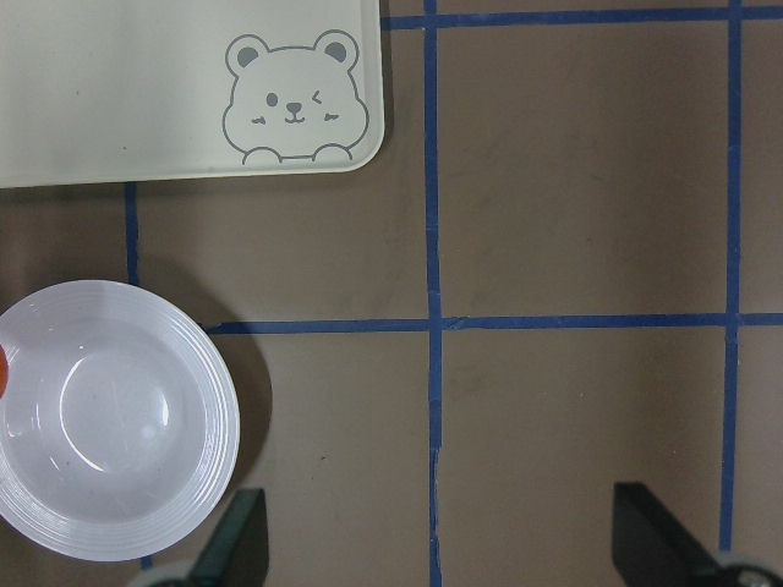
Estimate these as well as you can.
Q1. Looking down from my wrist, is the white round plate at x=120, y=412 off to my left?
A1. yes

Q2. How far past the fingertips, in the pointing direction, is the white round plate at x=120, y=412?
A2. 30.1 centimetres ahead.

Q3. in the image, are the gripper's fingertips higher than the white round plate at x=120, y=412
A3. No.

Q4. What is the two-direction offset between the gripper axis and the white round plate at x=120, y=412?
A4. It's 23.8 centimetres left and 7.4 centimetres down in the gripper's frame.

